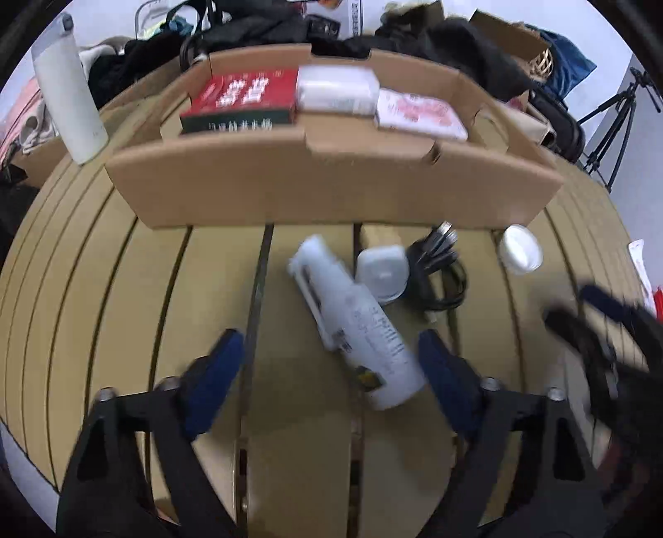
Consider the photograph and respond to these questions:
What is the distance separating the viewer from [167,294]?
5.27 inches

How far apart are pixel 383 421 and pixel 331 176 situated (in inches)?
5.13

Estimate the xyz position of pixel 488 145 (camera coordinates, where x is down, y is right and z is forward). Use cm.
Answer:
(-15.0, 20.4, 25.3)

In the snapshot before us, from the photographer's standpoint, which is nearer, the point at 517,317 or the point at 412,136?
the point at 517,317

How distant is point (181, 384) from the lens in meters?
0.067

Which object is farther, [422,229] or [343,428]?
[422,229]

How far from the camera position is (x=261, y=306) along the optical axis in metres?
0.136

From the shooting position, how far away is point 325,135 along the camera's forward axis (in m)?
0.211

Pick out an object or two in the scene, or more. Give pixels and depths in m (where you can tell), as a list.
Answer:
- white bottle [356,323]: 0.111 m
- pink packet [419,113]: 0.225 m
- tripod [617,123]
- white box [338,93]: 0.208 m
- coiled black cable [439,269]
- red box [245,99]: 0.187 m

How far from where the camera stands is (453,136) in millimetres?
223

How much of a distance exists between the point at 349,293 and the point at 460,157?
9.3 centimetres

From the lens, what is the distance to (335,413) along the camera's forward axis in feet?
0.365

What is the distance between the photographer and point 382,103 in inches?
8.85

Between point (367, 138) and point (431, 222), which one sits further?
point (367, 138)

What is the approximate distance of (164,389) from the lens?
0.064 m

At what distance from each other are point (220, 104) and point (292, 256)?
16.0 cm

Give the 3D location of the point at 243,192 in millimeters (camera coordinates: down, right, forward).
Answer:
(-40, -48, 134)

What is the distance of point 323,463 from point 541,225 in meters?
0.281
